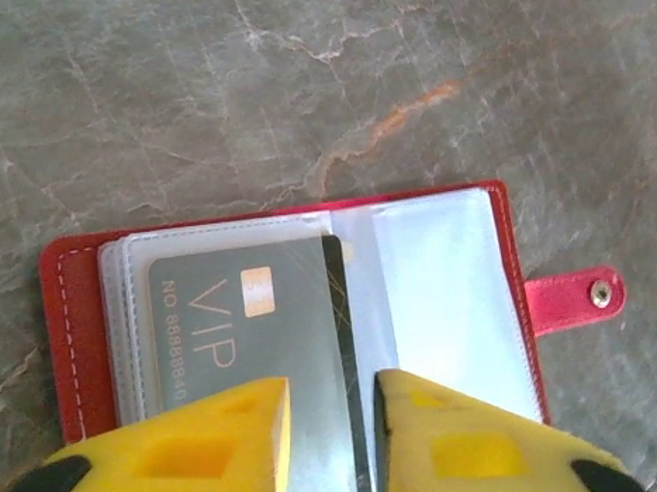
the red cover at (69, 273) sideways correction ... 5.4 centimeters left
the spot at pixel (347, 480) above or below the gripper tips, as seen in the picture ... below
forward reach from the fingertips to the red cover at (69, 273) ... 2.5 centimeters
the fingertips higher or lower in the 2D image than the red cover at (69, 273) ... lower
